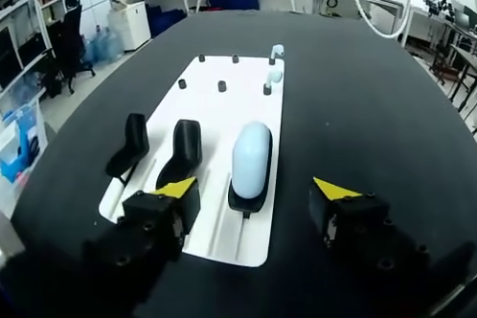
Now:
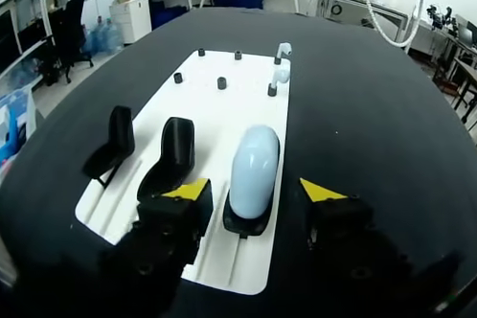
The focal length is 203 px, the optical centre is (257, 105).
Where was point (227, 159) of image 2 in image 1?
[230, 152]
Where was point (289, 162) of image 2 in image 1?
[284, 152]
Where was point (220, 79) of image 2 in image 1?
[220, 83]
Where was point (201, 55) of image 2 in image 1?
[201, 60]
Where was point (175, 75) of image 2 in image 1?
[179, 81]
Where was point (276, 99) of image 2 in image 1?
[271, 97]
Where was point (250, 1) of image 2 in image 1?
[246, 0]
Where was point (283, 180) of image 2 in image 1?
[279, 168]
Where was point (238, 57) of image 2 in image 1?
[235, 61]
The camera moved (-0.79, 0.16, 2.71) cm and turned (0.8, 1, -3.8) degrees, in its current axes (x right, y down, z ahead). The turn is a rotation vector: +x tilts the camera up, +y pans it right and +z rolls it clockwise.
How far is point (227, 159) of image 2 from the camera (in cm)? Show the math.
Same point in image 1: (230, 152)
Lens distortion: small
Corrected for the turn = (230, 152) rotated by (-0.8, -1, 3.8) degrees = (223, 153)
Parallax in y = 153 - 159 = -6 px, too small to triangulate
Estimated depth: about 16.3 cm
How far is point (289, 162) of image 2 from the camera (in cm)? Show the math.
Same point in image 1: (284, 152)
Lens distortion: small
Corrected for the turn = (284, 152) rotated by (-0.8, -1, 3.8) degrees = (277, 156)
Parallax in x = 277 - 289 = -12 px
Pixels from centre = 277 - 257 = 20 px
Depth = (focal length * move right - pixels from centre * move ahead) / parallax = (203 * (-0.79) - 20 * 2.71) / (-12) = (-160.37 - 54.2) / (-12) = -214.57 / (-12) = 17.9 cm
